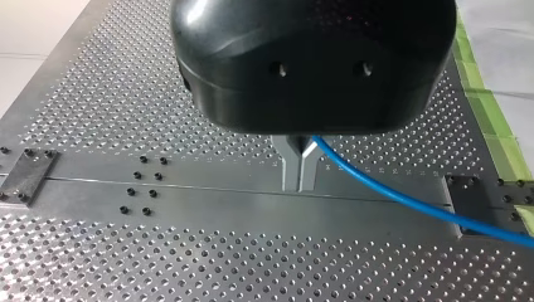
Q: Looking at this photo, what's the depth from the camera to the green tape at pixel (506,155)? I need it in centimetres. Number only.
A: 59.7
